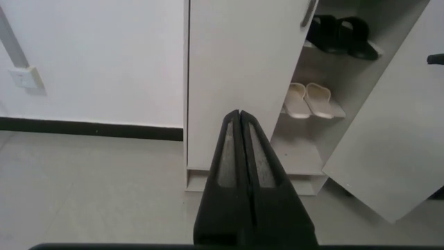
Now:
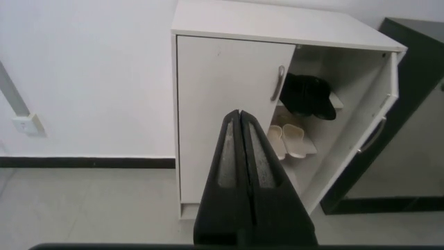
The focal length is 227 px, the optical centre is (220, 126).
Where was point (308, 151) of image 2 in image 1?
[335, 113]
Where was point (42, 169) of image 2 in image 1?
[42, 134]
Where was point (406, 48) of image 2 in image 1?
out of view
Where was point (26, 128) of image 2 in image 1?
[25, 81]
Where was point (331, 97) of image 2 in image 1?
[369, 41]
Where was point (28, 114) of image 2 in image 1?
[26, 66]
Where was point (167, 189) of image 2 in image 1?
[173, 161]
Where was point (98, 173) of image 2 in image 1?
[99, 141]
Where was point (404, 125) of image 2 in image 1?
out of view
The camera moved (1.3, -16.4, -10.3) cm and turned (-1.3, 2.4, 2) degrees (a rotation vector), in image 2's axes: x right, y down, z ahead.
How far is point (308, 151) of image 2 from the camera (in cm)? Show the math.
In image 1: (335, 113)
Lens distortion: small
Without the rotation = (335, 113) rotated by (1.3, -2.4, -2) degrees = (323, 104)
Parallax in y = 104 - 151 = -47 px
Pixels from centre = 104 - 126 = -22 px
Depth = (focal length * move down - pixels from centre * move ahead) / parallax = (227 * (-16.4) - (-22) * (-10.3)) / (-47) = (-3722.8 - 226.6) / (-47) = -3949.4 / (-47) = 84.0 cm
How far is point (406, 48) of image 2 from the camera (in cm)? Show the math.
In image 1: out of view, so can't triangulate
Estimated depth ≈ 51.6 cm
